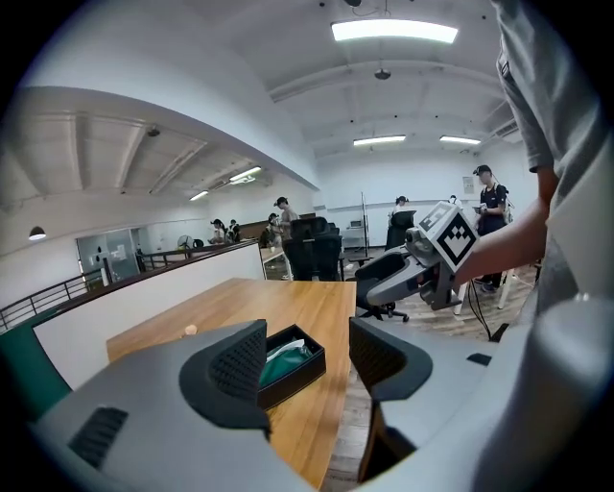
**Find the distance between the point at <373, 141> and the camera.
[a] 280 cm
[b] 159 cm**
[a]

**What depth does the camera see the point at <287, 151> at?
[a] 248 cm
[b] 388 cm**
[a]

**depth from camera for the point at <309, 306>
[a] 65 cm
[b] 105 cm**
[a]

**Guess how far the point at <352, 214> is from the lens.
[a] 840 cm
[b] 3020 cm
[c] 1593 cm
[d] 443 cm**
[d]

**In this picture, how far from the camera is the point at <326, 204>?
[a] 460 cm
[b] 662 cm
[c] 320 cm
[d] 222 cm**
[a]

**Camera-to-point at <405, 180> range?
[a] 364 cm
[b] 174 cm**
[a]

